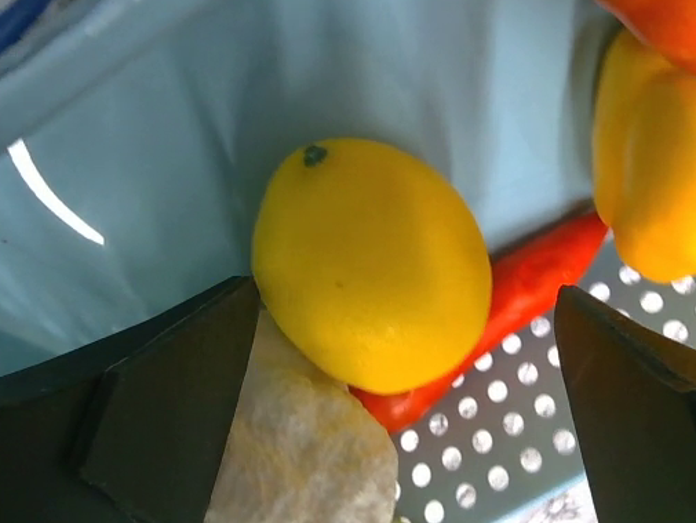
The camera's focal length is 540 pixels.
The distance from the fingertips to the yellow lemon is 2.1 centimetres.
